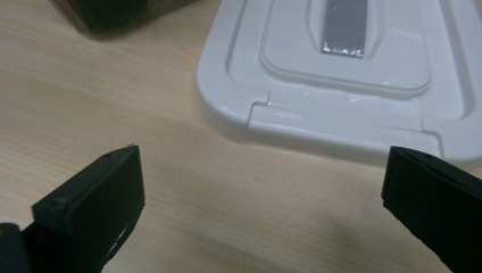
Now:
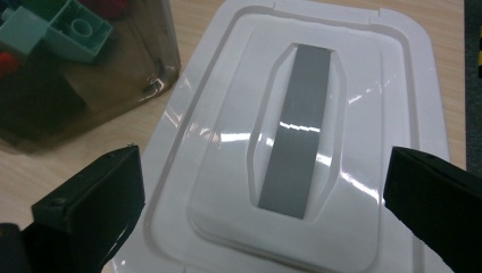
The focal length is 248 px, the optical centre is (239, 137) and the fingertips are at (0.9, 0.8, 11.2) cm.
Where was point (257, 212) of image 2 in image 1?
[321, 55]
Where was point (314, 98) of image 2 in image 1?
out of view
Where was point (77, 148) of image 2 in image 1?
[145, 34]
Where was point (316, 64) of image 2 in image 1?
out of view
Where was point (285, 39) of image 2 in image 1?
out of view
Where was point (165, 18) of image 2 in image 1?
out of view
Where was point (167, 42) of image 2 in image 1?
out of view
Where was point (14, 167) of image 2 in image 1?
[89, 50]
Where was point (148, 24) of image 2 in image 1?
out of view
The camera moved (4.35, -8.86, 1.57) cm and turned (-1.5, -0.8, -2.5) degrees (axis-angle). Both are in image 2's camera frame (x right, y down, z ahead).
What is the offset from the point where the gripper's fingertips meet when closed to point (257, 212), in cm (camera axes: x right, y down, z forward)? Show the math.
Match in image 1: (321, 55)
Lens distortion: small
Corrected for the turn = (321, 55) rotated by (1.5, 0.8, 2.5) degrees = (329, 51)
Shift in y = 51 - 212 = -161 px
Pixels from centre = 51 - 137 = -86 px
Depth = (focal length · move down - pixels from centre · move ahead) / shift = (248 · (-8.86) - (-86) · 1.57) / (-161) = (-2197.28 - (-135.02)) / (-161) = -2062.26 / (-161) = 12.8 cm
Right of the camera = (x - centre x) · depth / focal length = (257 - 239) · 12.8 / 248 = 0.9 cm
Down from the camera = (y - centre y) · depth / focal length = (212 - 137) · 12.8 / 248 = 3.9 cm
From the fingertips = (right, down, depth) - fingertips = (0.9, 3.9, 12.8) - (0.9, 0.8, 11.2) = (0.0, 3.1, 1.6) cm
Between the fingers? no
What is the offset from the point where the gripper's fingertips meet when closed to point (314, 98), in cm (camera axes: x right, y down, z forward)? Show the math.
Match in image 1: out of view, so can't triangulate
Depth by eye ≈ 15.9 cm
Right of the camera = (x - centre x) · depth / focal length = (314 - 239) · 15.9 / 248 = 4.8 cm
Down from the camera = (y - centre y) · depth / focal length = (98 - 137) · 15.9 / 248 = -2.5 cm
From the fingertips = (right, down, depth) - fingertips = (4.8, -2.5, 15.9) - (0.9, 0.8, 11.2) = (3.9, -3.3, 4.7) cm
Between the fingers? no
